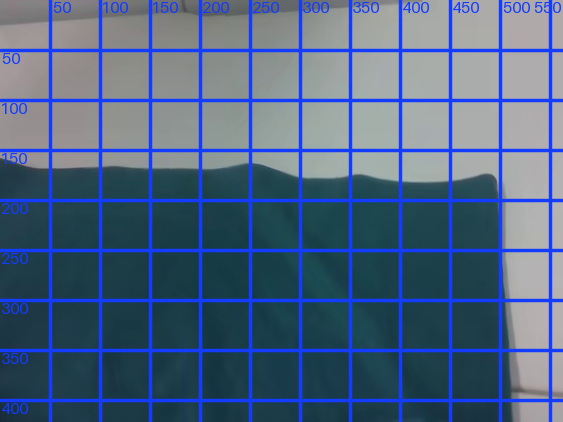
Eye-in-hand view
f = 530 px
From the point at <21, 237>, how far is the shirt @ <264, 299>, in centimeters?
23.7 cm
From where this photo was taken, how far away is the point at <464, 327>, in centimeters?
32.9 cm
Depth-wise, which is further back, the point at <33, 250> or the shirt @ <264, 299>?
the point at <33, 250>
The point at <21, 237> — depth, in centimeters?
46.5 cm
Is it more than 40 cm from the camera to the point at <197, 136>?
yes
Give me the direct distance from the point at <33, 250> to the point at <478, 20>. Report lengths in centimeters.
55.6 cm
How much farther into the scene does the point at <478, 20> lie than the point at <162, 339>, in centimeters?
29.6 cm
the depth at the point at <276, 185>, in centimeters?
46.5 cm
